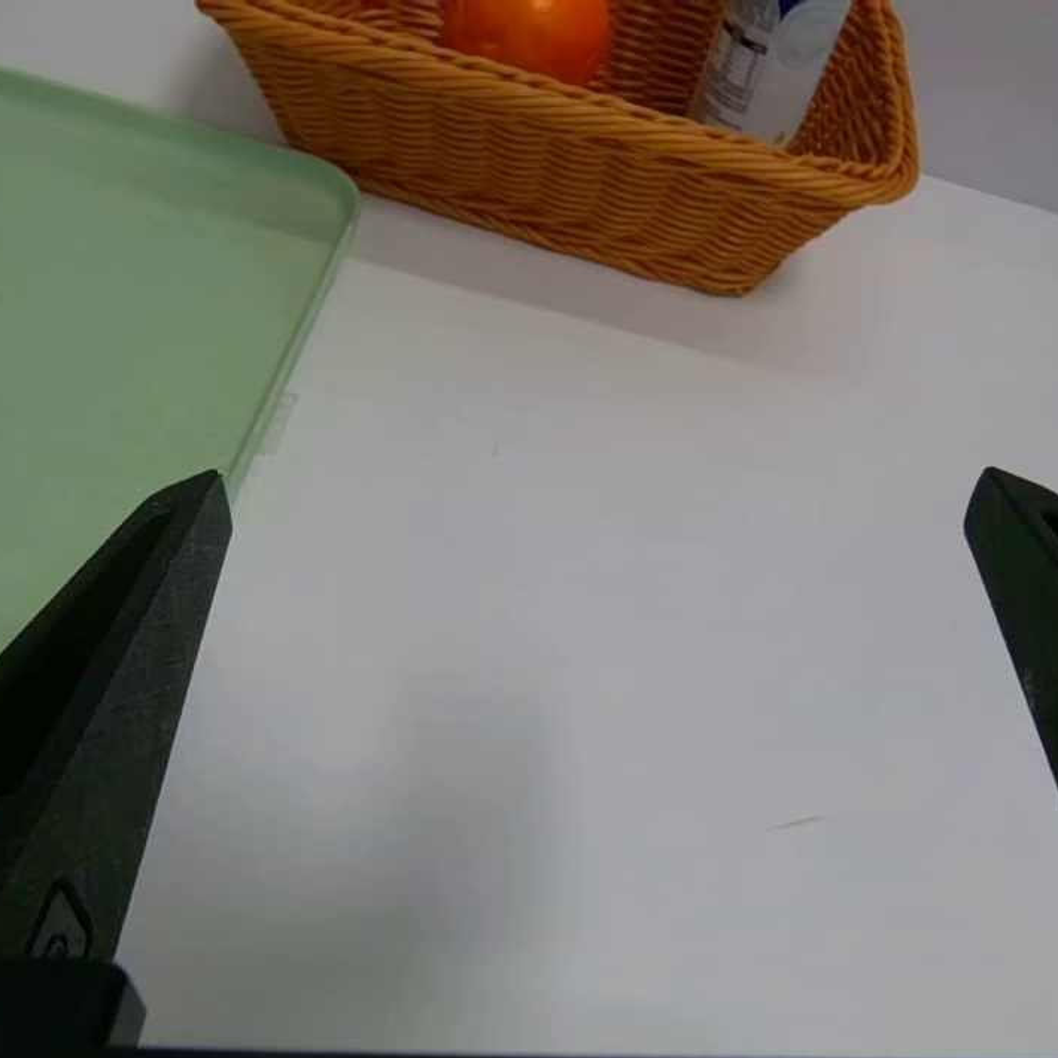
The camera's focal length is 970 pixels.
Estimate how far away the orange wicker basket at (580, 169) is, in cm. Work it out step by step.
Real size ≈ 25.9 cm
Edges: (295, 147), (917, 147)
Size in pixels = 917 - 295 = 622 px
Depth = focal length × real size / size in pixels = 970 × 25.9 / 622 = 40.4 cm
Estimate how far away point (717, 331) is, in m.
0.429
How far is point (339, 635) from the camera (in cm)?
30.6
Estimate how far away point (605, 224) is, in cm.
41.5
